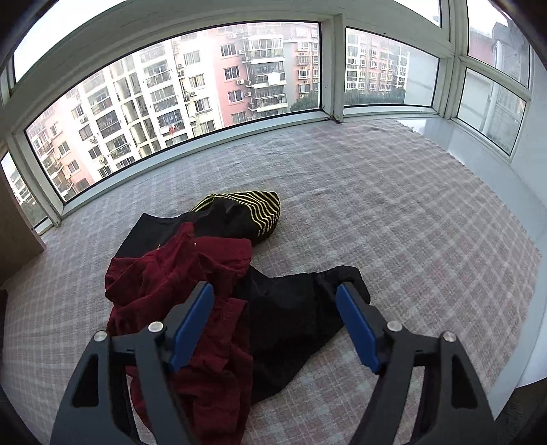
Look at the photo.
**Straight-line distance, the spot at pixel 284,94 to the spot at pixel 407,337, in inches? Digits only.**
24

**How far does the camera sit from the spot at pixel 342,228, in inches? Digits only.**
11

**Estimate how far the spot at pixel 289,280 lies from the spot at pixel 365,377 in the physical scene. Use inches. Digits only.**
5

**Can you tell if the spot at pixel 407,337 is closer to the camera than the spot at pixel 365,377?**
Yes.

**Compute the depth of the spot at pixel 222,105 in camera coordinates. Use inches. Digits only.**
18

